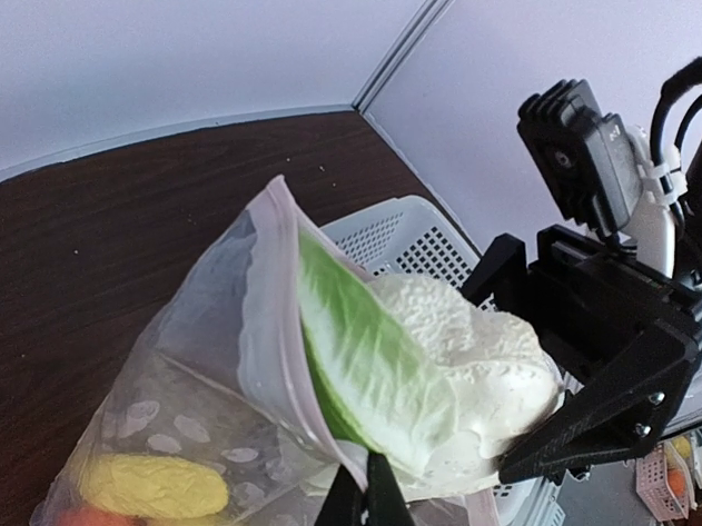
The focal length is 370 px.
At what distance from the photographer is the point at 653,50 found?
0.411 m

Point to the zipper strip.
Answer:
[266,331]

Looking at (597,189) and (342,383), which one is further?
(597,189)

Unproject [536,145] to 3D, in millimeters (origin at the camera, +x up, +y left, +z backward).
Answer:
(44, -68, -122)

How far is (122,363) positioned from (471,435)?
319 millimetres

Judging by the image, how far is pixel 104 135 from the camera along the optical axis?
1.341 feet

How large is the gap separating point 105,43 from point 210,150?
0.217 metres

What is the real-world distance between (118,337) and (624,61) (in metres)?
0.811

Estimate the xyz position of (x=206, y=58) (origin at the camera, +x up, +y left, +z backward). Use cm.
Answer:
(27.9, 19.7, -43.3)

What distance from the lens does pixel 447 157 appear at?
0.730 metres

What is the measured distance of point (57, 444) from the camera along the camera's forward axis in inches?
8.82

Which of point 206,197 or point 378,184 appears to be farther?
point 378,184

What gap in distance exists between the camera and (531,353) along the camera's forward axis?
104 mm

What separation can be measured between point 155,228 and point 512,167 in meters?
0.611

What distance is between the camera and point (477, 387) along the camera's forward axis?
3.86 inches

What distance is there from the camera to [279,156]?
1.833ft

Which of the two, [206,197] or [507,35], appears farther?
[507,35]

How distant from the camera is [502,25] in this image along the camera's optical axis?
56.3 cm
